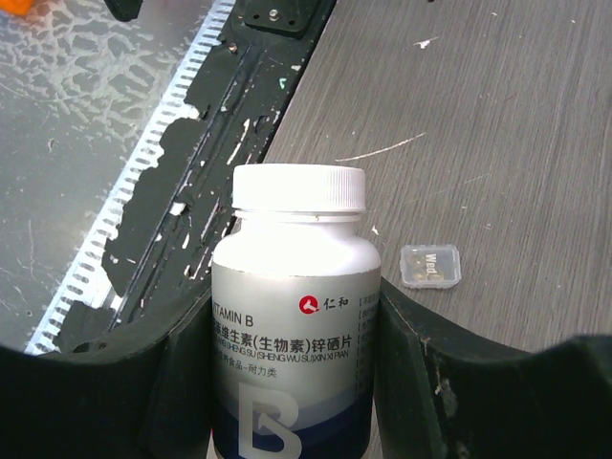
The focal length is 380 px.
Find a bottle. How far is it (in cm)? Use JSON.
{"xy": [296, 279], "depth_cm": 9.0}
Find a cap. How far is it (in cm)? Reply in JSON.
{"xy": [264, 186], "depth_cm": 9.6}
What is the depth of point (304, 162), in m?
0.331
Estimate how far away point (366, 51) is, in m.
0.356
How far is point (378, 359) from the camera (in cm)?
11.1
